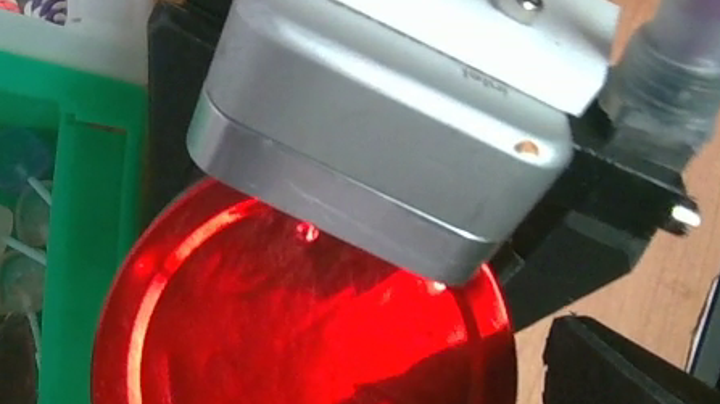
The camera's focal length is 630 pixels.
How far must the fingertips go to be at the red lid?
0.2 in
